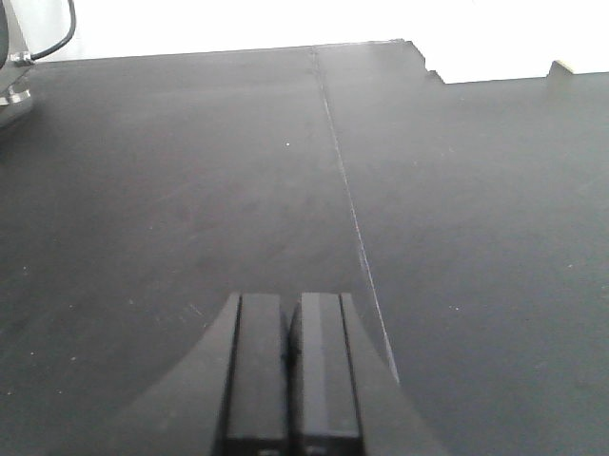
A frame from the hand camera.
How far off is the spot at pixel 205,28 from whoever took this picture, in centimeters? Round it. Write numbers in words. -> seventy-six centimetres
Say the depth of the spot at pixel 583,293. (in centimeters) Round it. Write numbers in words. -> thirty centimetres
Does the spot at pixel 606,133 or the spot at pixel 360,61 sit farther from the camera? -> the spot at pixel 360,61
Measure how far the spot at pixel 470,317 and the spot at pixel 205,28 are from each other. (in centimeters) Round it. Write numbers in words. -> sixty-five centimetres
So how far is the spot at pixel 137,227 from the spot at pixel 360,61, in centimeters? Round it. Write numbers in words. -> forty-five centimetres
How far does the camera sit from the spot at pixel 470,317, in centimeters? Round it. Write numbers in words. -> twenty-nine centimetres
